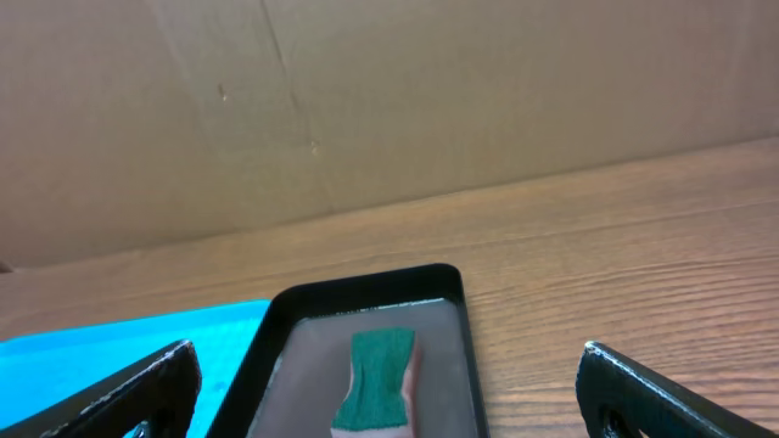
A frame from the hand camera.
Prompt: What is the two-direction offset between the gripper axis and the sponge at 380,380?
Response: 0.5cm to the left, 15.6cm down

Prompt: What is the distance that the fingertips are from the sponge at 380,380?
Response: roughly 21.0cm

